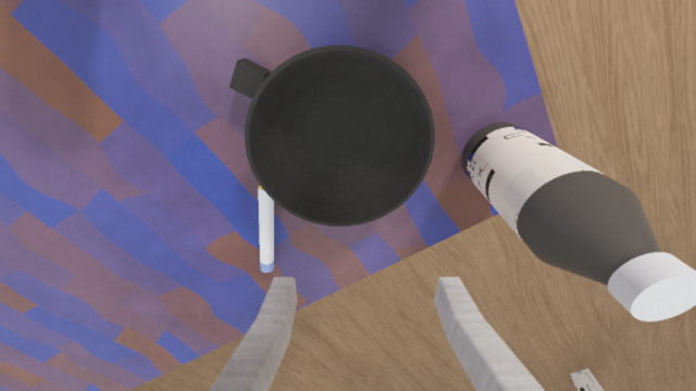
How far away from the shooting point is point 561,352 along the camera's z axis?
1866 millimetres

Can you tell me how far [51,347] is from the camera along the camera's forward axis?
0.40 metres

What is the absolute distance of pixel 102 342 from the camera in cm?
39.5

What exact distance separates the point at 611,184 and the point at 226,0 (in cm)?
26.6

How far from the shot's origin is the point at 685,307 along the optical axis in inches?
5.08

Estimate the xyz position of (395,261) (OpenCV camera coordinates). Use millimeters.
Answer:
(54, 75, 332)

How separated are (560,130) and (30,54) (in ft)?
4.58

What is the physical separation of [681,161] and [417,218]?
1585 millimetres

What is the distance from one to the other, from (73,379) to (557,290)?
1.93m

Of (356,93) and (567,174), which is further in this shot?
(356,93)

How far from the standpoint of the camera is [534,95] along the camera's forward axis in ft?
0.80

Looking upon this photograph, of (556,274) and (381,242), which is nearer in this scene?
(381,242)

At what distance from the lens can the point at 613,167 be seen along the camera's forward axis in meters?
1.20

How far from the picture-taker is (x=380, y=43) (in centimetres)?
22.0

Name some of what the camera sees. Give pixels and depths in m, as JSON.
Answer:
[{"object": "bowl", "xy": [339, 135], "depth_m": 0.252}, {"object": "bottle", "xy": [578, 219], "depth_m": 0.151}, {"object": "marker", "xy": [265, 230], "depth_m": 0.288}, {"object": "block", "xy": [248, 77], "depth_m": 0.211}]

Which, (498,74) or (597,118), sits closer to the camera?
(498,74)

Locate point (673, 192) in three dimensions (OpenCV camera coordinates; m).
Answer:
(1.427, -0.012, 1.271)

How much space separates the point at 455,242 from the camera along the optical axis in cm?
138.5
